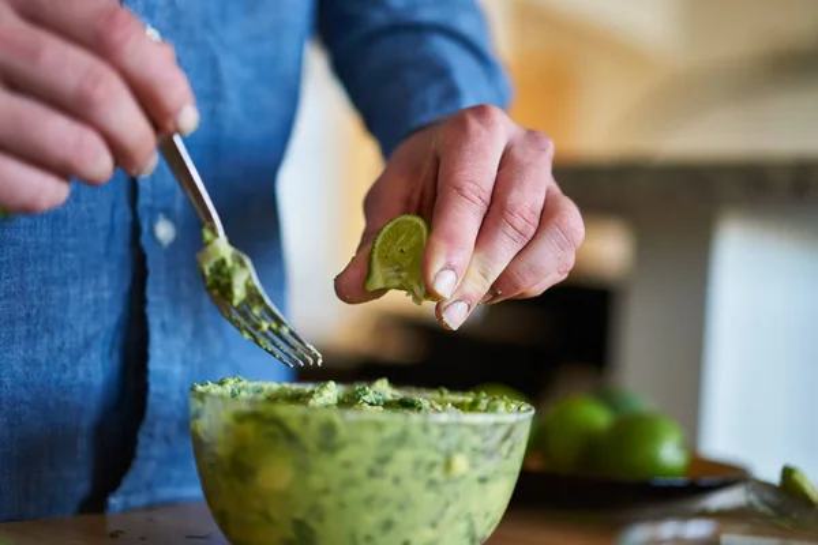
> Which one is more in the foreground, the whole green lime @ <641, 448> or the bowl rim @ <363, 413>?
bowl rim
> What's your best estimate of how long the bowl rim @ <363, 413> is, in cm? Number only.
15.6
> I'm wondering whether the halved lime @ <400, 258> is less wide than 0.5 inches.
no
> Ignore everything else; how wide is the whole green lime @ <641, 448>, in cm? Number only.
5.6
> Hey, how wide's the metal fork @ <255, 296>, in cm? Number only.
2.4
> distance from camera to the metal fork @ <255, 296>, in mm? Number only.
748
